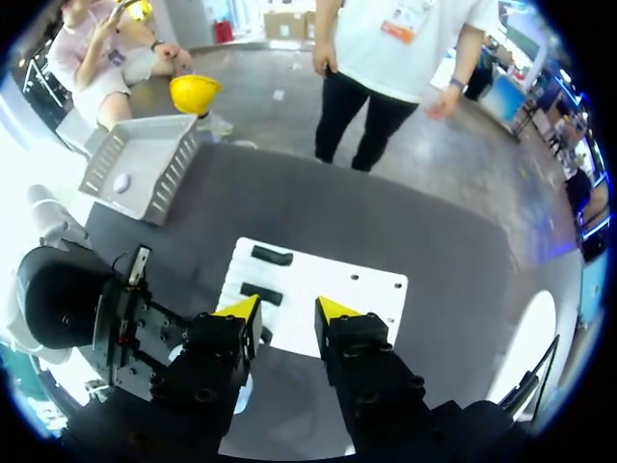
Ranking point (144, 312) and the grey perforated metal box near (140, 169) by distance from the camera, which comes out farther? The grey perforated metal box near (140, 169) is the farther one.
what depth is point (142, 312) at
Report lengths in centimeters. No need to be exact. The camera is 10 centimeters from point (142, 312).
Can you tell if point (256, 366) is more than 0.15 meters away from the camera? yes
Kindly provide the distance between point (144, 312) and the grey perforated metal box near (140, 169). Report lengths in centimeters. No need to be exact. About 46 centimeters.
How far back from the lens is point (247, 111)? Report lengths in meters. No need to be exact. Close to 1.44 meters.
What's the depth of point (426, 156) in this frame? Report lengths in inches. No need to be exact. 50 inches.
